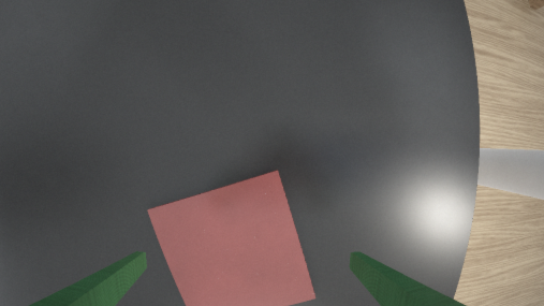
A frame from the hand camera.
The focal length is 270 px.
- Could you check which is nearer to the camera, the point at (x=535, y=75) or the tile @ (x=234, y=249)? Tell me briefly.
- The tile @ (x=234, y=249), by the look of it.
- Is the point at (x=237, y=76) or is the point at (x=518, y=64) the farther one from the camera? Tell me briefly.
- The point at (x=518, y=64), it's more distant.
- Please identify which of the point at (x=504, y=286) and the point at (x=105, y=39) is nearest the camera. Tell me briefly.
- It's the point at (x=105, y=39).
